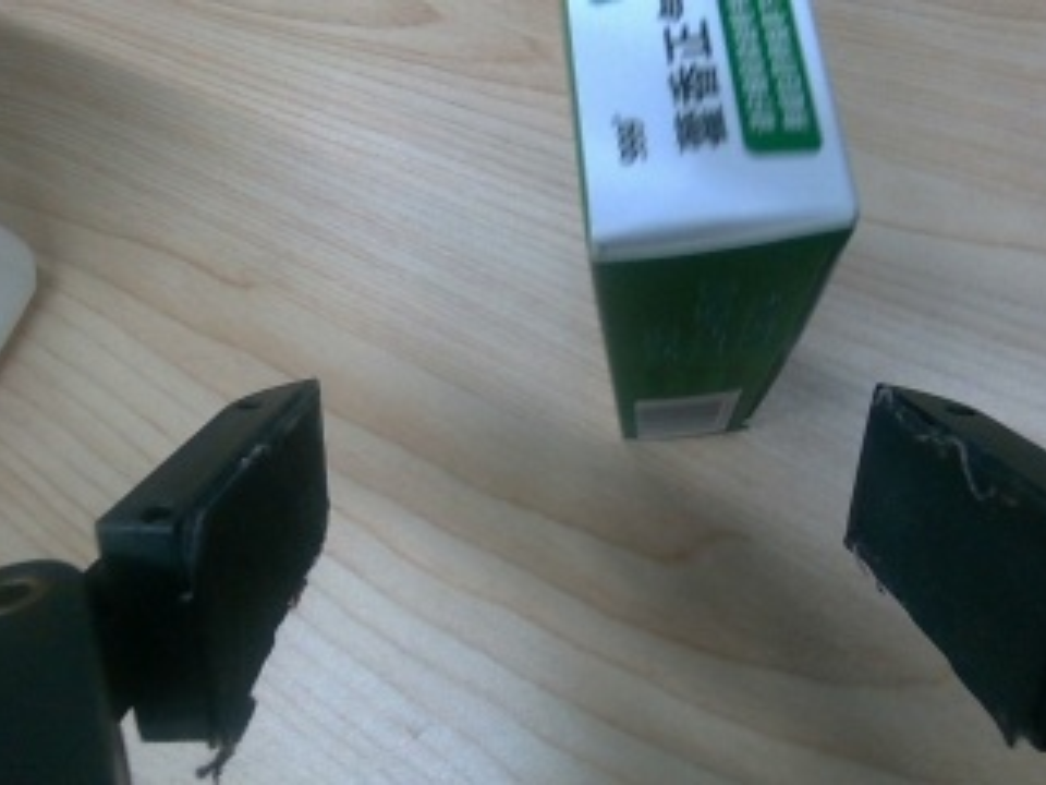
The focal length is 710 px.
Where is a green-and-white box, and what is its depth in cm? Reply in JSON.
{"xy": [720, 191], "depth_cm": 7.3}
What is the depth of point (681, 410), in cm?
13.6
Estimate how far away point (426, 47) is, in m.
0.202
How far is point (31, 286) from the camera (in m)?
0.189
